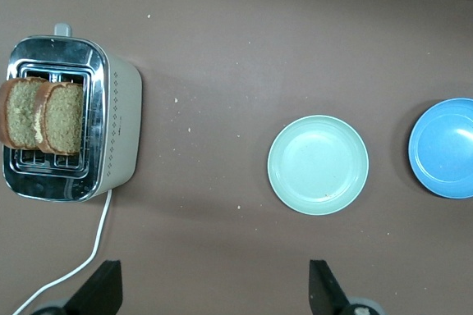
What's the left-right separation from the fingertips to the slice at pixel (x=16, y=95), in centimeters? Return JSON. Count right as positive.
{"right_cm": -29.7}
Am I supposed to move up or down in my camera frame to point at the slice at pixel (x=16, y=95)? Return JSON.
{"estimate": "up"}
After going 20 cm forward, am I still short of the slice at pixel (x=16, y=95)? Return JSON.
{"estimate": true}
